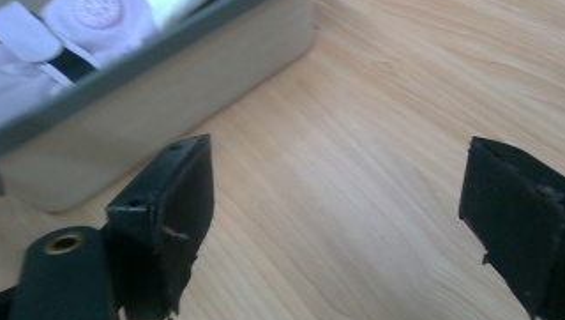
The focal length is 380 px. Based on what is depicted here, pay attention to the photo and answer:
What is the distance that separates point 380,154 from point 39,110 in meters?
0.197

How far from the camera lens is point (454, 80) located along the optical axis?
0.280 metres

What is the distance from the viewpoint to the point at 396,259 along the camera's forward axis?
0.218 m

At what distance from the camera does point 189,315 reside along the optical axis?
21.7 cm

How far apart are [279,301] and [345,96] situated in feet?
0.501

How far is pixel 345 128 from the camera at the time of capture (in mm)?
271

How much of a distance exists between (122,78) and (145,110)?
0.111ft

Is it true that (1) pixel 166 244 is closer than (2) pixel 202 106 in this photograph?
Yes

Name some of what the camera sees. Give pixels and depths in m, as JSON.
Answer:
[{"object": "grey bin", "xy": [193, 48], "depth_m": 0.231}]

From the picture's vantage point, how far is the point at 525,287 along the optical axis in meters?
0.075

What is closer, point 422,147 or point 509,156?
point 509,156

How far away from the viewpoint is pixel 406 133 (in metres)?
0.261

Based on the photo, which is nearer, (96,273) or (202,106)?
(96,273)

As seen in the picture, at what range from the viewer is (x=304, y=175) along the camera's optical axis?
0.834 feet

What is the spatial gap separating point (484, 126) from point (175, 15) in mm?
224

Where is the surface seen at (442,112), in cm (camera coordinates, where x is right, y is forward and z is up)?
(11.4, 26.7, 3.4)

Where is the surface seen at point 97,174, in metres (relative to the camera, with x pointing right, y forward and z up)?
(-0.119, 0.252, -0.009)

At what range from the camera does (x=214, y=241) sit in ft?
0.783
